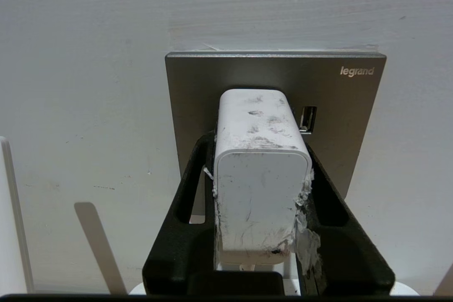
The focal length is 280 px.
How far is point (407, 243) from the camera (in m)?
0.17
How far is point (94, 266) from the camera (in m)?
0.19
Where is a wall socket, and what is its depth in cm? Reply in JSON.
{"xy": [348, 126], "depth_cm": 12.5}
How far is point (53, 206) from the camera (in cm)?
16.6
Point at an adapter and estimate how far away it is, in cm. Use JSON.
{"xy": [261, 176], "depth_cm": 8.9}
